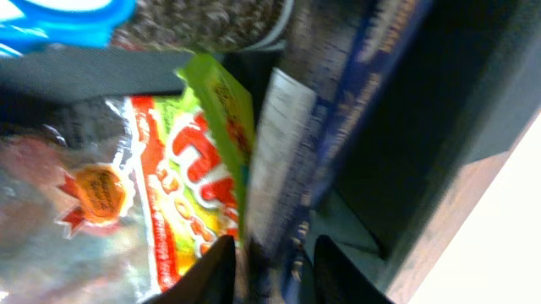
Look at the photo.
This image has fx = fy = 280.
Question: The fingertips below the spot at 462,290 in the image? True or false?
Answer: false

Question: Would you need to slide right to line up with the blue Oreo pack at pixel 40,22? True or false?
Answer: false

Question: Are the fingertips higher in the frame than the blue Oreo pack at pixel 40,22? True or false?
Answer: false

